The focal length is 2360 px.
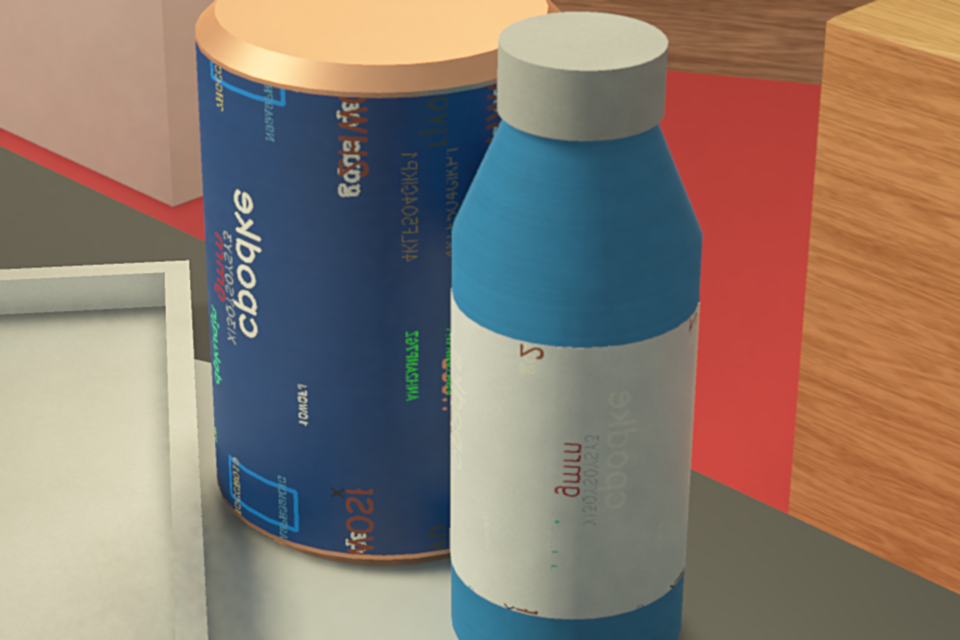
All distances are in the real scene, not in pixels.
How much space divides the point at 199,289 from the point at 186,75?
212.1cm

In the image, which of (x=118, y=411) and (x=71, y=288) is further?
(x=71, y=288)

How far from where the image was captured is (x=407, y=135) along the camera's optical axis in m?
0.442

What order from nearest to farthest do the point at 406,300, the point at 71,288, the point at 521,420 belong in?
the point at 521,420 → the point at 406,300 → the point at 71,288

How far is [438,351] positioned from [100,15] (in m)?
2.326

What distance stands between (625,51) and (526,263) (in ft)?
0.134

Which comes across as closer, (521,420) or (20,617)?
(521,420)

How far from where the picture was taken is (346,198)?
1.468ft

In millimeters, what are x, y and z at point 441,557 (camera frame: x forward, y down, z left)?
(489, 49, 8)

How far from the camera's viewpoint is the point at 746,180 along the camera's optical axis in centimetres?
283.4

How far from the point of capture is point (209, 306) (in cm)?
48.9

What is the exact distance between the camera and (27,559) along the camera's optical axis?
1.589 feet

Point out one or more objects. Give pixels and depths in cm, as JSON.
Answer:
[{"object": "bottle", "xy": [574, 345], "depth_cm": 41.9}]

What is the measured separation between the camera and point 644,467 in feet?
1.426

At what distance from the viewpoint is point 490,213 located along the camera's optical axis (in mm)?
421

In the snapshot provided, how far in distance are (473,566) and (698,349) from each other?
2.002 metres

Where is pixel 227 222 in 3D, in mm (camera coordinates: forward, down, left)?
(466, -19, 50)

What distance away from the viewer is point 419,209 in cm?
44.9
